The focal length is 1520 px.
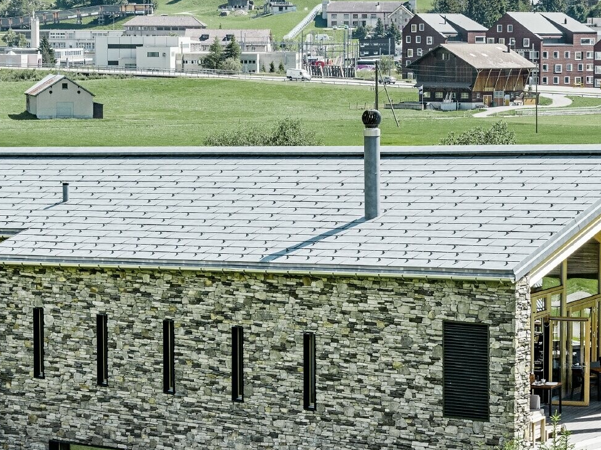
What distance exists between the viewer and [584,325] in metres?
33.6

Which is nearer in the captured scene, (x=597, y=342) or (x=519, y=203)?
(x=519, y=203)

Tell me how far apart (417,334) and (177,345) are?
18.3ft

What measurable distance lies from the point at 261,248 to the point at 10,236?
6.91m

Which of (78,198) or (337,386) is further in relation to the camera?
(78,198)

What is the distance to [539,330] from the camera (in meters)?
32.8

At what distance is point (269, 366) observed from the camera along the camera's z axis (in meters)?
29.3

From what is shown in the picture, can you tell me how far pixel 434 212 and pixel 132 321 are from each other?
21.9 feet

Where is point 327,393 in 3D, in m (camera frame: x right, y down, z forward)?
(0.51, 3.16, 28.48)

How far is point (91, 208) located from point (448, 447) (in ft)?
35.5

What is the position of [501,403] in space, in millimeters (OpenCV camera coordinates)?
(3499, 3125, 26307)

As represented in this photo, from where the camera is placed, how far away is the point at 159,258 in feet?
99.8

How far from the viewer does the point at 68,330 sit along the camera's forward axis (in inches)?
1263

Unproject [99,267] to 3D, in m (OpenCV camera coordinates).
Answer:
(-4.07, 0.87, 31.28)

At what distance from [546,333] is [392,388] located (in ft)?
21.3

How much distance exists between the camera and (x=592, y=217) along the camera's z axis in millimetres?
27854

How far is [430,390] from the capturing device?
2718 cm

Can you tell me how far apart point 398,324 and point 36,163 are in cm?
1312

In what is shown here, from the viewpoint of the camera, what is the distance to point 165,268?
1194 inches

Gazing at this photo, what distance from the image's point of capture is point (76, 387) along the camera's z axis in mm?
31945
